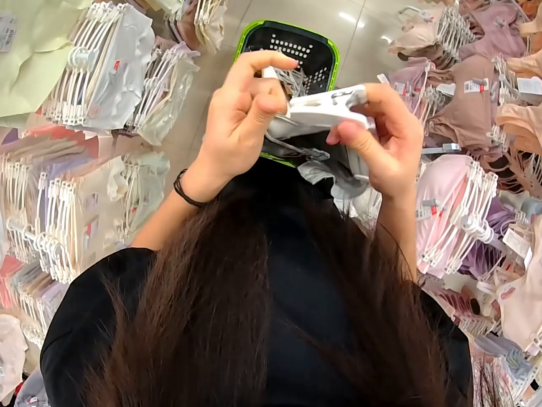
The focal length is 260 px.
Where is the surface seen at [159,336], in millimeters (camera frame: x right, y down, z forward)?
(-60, 73, 118)

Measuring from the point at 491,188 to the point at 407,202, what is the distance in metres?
0.49

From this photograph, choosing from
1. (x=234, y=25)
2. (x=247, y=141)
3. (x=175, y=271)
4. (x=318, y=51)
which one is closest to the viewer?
(x=175, y=271)

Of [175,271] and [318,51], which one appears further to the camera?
[318,51]

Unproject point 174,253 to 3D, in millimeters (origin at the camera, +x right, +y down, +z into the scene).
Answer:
(-65, 34, 163)

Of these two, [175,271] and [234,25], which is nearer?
[175,271]

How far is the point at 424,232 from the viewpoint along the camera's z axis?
0.55 m

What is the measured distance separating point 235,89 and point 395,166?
0.440 feet

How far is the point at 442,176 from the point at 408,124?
49.1 cm

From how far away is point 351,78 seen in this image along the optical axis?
115.5cm

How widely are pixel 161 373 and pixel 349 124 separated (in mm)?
191

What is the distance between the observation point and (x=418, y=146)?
180 mm

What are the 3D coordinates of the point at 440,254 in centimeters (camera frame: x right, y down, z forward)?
(40.5, 11.8, 50.5)

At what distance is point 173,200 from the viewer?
260mm

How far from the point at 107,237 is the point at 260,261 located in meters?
0.65

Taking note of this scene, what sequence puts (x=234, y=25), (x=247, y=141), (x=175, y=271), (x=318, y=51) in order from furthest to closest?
(x=234, y=25)
(x=318, y=51)
(x=247, y=141)
(x=175, y=271)

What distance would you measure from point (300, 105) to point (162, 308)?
0.17 meters

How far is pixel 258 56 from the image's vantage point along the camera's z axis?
16.8cm

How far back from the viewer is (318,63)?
94.1 centimetres

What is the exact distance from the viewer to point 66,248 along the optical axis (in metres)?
0.44

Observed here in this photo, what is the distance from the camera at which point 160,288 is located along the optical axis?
14.2cm

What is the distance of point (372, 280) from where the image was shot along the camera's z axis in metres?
0.19
